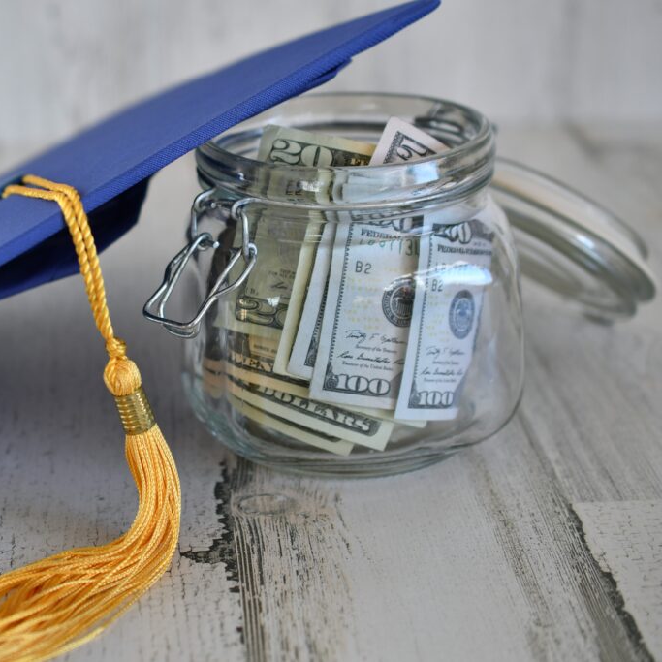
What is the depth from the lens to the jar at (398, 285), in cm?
54.1
